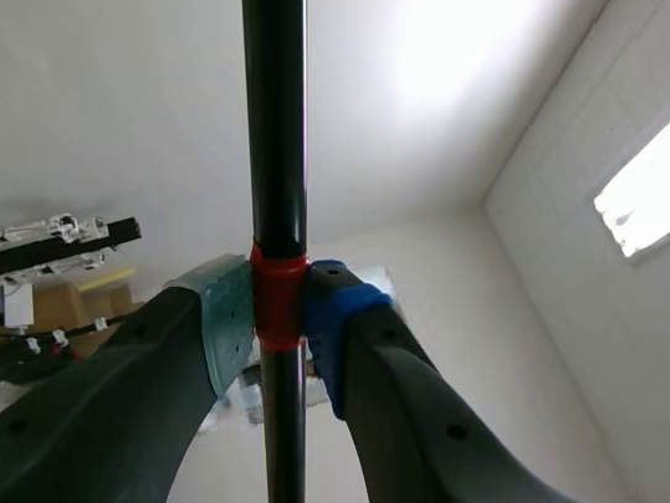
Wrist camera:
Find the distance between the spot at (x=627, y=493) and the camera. Looking through the camera, the spot at (x=627, y=493) is about 227.6cm away.
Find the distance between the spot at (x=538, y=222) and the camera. Looking through the camera, the spot at (x=538, y=222) is about 245.6cm away.
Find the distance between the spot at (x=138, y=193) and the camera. Looking through the camera, the spot at (x=138, y=193) is about 177.6cm away.
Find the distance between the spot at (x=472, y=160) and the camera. Looking through the camera, the spot at (x=472, y=160) is about 248.6cm away.
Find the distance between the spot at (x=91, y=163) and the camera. Looking through the camera, the spot at (x=91, y=163) is about 156.1cm away.
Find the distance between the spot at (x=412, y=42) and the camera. Looking through the camera, the spot at (x=412, y=42) is about 161.7cm away.
